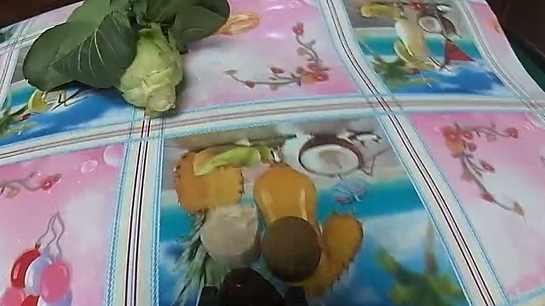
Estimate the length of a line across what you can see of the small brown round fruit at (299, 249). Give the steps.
Real span ≈ 2.0 cm
Opposite edges: (262, 249), (320, 249)
Apparent span = 320 - 262 = 58 px
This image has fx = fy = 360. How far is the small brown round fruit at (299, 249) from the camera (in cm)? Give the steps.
Distance = focal length × real span / apparent span = 360 × 2.0 / 58 = 12.4 cm
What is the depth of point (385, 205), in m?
0.152
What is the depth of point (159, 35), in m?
0.188
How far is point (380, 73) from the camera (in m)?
0.223
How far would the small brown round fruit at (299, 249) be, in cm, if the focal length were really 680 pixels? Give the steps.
Distance = focal length × real span / apparent span = 680 × 2.0 / 58 = 23.4 cm
